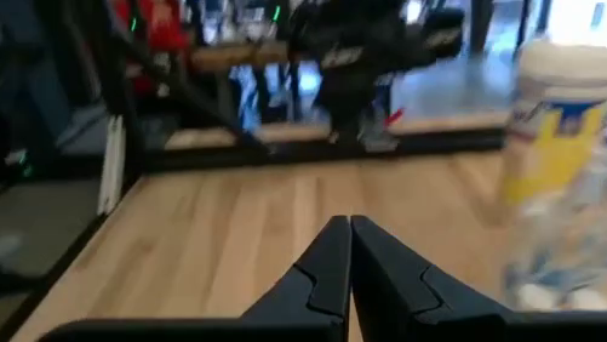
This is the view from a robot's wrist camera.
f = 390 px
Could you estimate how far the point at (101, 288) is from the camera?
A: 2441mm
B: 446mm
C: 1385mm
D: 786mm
B
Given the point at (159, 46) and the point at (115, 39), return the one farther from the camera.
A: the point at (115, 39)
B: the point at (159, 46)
B
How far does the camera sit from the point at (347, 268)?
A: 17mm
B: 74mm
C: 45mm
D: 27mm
B
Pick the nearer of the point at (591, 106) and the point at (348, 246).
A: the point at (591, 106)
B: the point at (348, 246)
B
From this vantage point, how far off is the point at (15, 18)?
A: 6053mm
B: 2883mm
B
